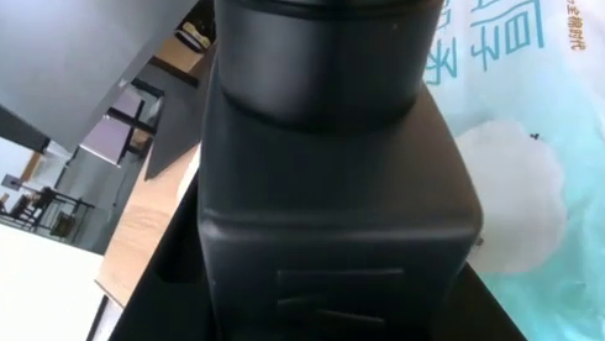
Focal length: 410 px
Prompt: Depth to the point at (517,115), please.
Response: 158 millimetres.

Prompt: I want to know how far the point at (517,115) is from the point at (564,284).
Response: It comes to 62 millimetres.

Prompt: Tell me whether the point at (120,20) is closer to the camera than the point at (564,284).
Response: No

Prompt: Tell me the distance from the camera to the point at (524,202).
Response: About 145 millimetres.

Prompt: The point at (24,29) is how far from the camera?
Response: The point at (24,29) sits about 532 millimetres away.

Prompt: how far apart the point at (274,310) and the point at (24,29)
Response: Around 646 millimetres.

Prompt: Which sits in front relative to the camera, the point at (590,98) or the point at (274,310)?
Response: The point at (274,310), I think.

